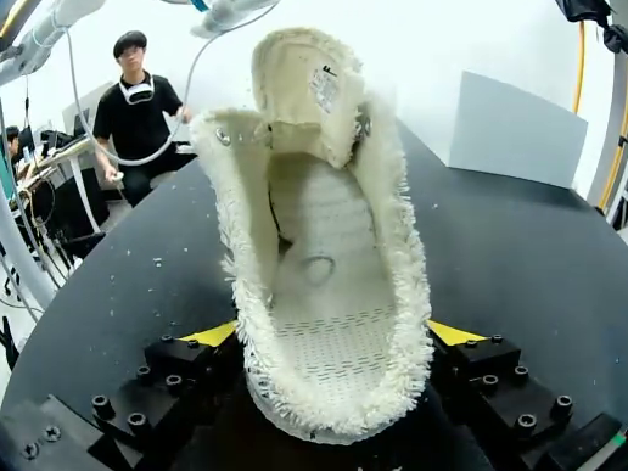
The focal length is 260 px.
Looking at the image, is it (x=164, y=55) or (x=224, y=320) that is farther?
(x=164, y=55)

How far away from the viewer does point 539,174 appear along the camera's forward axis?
293mm

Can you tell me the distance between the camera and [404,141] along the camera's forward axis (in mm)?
411

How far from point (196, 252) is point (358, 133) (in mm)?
139

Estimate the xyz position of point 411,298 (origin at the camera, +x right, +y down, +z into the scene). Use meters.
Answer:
(0.034, 0.022, 0.084)

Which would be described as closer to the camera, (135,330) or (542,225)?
(135,330)

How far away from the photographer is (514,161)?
0.29 meters

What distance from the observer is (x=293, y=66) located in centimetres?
13.7

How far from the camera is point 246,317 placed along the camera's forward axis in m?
0.08

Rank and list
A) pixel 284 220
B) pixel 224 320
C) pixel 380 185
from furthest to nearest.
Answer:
pixel 284 220 > pixel 224 320 > pixel 380 185

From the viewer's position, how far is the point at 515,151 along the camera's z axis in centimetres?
28.2

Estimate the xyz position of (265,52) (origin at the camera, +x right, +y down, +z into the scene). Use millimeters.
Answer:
(-32, -111, 127)

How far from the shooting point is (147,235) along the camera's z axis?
7.79 inches

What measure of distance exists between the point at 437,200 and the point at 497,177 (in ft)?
0.53

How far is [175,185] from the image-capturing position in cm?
28.1

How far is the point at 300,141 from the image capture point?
169 millimetres

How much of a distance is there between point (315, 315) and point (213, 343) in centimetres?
5.0

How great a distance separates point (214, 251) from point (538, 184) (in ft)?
1.51

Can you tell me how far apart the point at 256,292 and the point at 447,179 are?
280 millimetres

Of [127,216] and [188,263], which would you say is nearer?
[188,263]

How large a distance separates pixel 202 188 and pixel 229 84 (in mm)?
1455

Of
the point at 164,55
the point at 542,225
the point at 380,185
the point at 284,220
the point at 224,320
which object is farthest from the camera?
the point at 164,55

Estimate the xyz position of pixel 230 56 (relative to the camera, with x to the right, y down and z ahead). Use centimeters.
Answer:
(-53.4, -108.6, 123.9)
